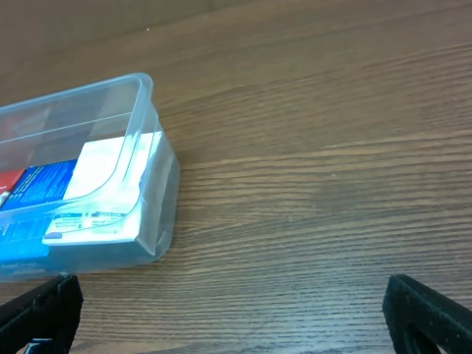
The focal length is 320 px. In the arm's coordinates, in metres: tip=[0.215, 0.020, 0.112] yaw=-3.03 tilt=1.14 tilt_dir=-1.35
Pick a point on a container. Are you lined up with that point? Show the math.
Container: at (32, 133)
Going straight down, the gripper lands: below the image
Offset right in the image ~ -0.214 m
Offset up in the image ~ 0.197 m
Image right, in the arm's axes = (cos(yaw), sin(yaw)) = (cos(-3.03), sin(-3.03)) = (-0.994, -0.111)
Image up, in the arm's axes = (-sin(yaw), cos(yaw)) = (0.111, -0.994)
Move = offset right * image right + offset up * image up = -0.214 * (-0.994, -0.111) + 0.197 * (0.111, -0.994) = (0.235, -0.172) m
Goal = tip + move = (0.215, 0.020) + (0.235, -0.172) = (0.450, -0.152) m
Distance to move = sqrt(0.235**2 + (-0.172)**2) = 0.291 m
Lined up (within 0.02 m)? 0.291 >= 0.02, so no
